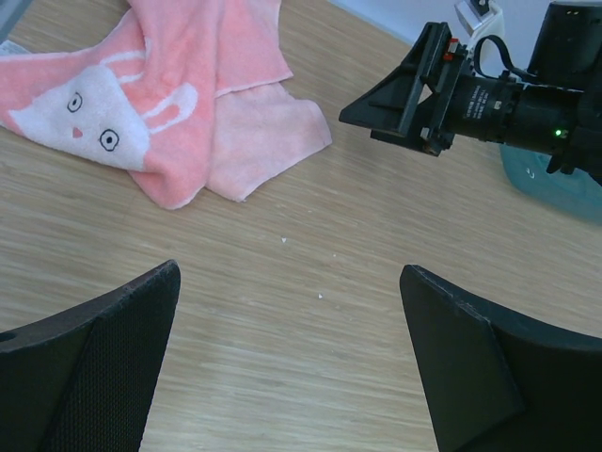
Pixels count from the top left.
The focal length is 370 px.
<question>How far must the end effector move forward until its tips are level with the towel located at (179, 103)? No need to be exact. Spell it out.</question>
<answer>Two hundred sixty-nine millimetres</answer>
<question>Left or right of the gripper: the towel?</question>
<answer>Left</answer>
